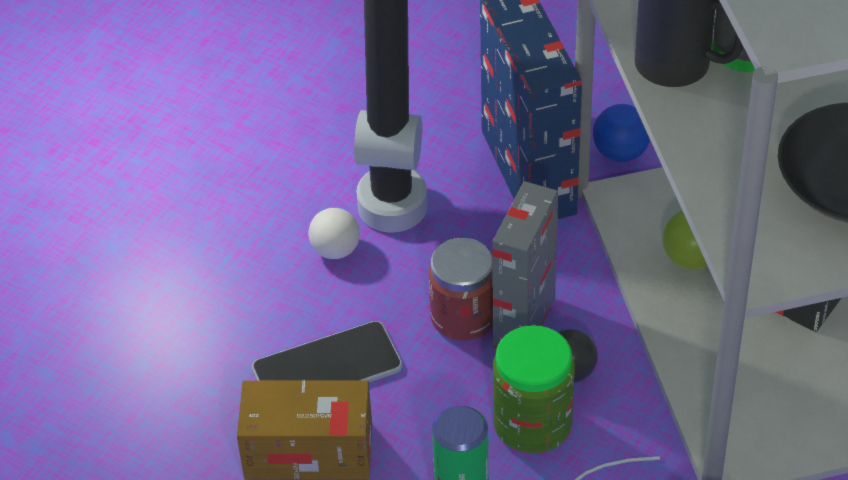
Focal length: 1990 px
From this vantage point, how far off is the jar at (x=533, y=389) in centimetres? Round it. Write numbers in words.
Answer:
one hundred ninety-five centimetres
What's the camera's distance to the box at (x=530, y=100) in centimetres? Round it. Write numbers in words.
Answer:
two hundred nine centimetres
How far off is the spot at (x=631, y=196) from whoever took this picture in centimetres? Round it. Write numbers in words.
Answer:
two hundred twenty-four centimetres
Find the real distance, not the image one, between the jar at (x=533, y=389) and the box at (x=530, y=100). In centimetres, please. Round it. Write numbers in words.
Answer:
thirty-two centimetres
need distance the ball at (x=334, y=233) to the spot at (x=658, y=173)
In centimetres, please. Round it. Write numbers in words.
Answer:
thirty-eight centimetres
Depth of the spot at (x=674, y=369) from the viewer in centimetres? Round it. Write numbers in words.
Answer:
two hundred eight centimetres
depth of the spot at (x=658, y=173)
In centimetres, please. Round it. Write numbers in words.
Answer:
two hundred twenty-seven centimetres
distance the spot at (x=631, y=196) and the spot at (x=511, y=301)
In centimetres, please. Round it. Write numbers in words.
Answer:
twenty-seven centimetres
